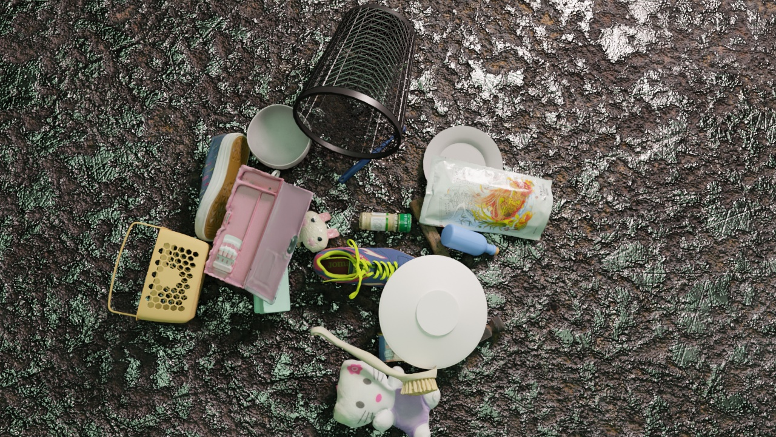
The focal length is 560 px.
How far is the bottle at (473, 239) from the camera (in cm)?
117.0
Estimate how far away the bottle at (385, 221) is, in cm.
118.0
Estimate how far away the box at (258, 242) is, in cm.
108.8
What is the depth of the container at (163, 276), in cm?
110.4
